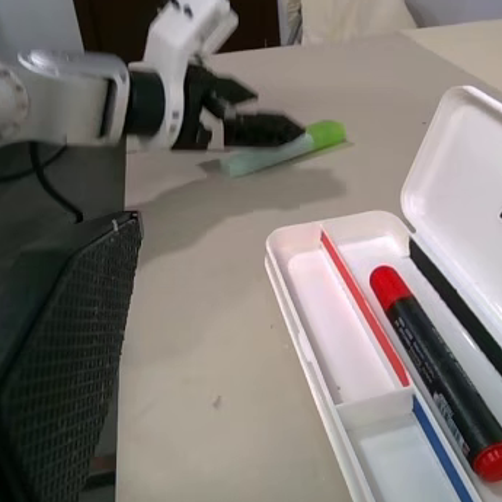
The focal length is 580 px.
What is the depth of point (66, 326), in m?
0.068
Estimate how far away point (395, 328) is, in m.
0.282
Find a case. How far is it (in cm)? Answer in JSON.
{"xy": [489, 163], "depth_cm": 30.4}
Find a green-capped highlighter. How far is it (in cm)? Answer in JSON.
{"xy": [323, 134], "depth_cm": 49.5}
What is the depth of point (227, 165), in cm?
46.0
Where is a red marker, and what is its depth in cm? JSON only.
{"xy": [489, 450], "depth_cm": 21.4}
